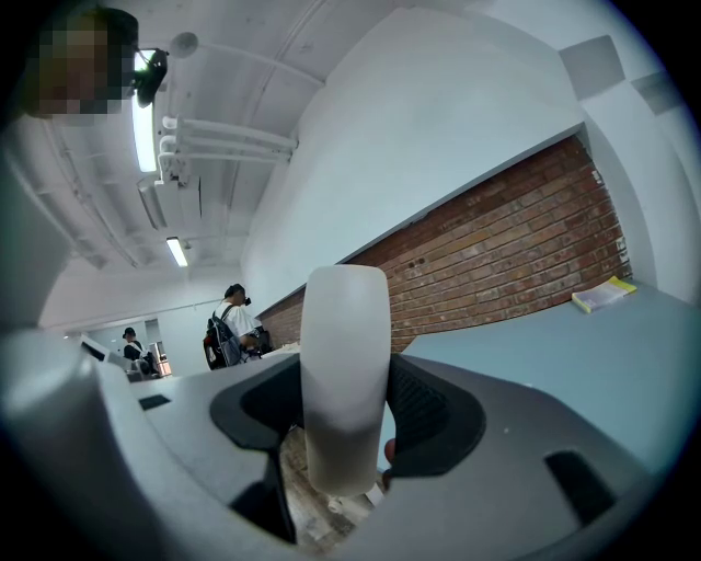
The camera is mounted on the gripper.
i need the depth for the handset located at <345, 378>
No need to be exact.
8 cm.
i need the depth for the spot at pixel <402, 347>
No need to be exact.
110 cm.
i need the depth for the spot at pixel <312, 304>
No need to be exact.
9 cm.
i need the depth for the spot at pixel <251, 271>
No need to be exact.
329 cm.
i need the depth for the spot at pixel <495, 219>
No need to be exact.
62 cm.
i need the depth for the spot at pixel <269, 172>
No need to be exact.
199 cm.
